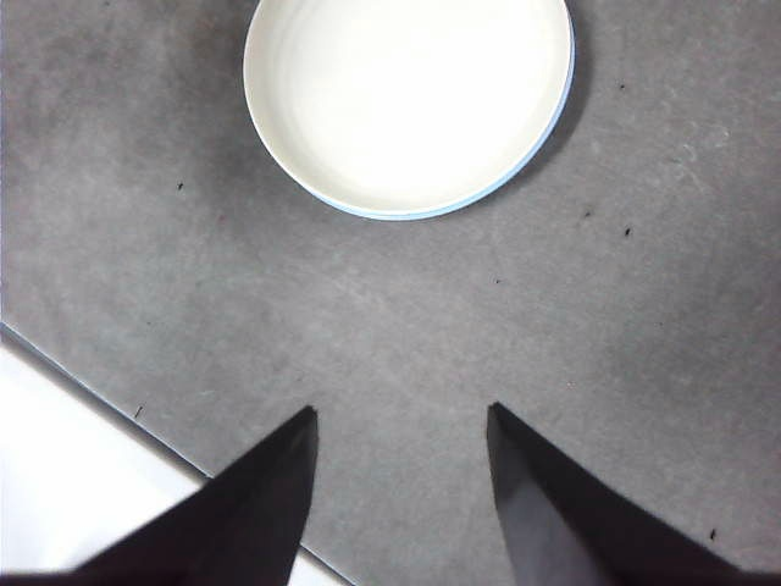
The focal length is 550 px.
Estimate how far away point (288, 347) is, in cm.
35.3
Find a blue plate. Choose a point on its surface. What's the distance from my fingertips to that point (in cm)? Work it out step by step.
Where the fingertips would meet: at (404, 423), depth ≈ 12.3 cm
Blue plate: at (555, 116), depth ≈ 31.4 cm
Forward = object depth − fingertip depth = 31.4 − 12.3 = 19.1 cm
Right of the fingertips ≈ 8.8 cm
Down from the fingertips ≈ -12.9 cm
Straight-line distance = √(forward² + right² + down²) = √(19.1² + 8.8² + (-12.9)²) = 24.7 cm
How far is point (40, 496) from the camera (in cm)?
36.9
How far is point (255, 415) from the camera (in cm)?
34.9
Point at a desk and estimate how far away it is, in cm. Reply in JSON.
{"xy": [635, 318], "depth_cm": 30.7}
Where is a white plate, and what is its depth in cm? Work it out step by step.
Location: (409, 99)
Opposite edges: (249, 110), (561, 110)
Span in pixels = 561 − 249 = 312 px
Physical span ≈ 19.7 cm
Depth = focal length × physical span ÷ span in pixels = 550 × 19.7 ÷ 312 = 34.7 cm
